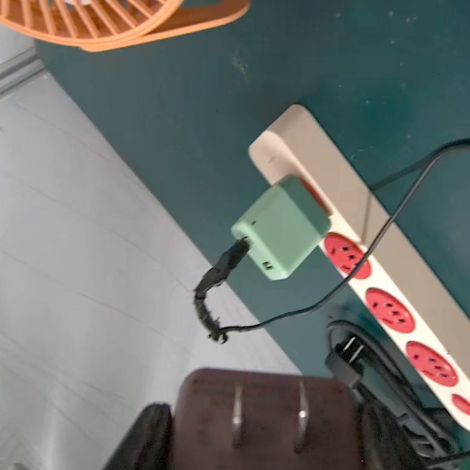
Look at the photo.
Could you tell me whether the green plug at pixel (x=284, y=225) would fit into a gap 8 centimeters wide? (Y/N)
Answer: Y
Tell me the distance from the camera to the green plug at pixel (x=284, y=225). Give it in centimeters.
Answer: 23.7
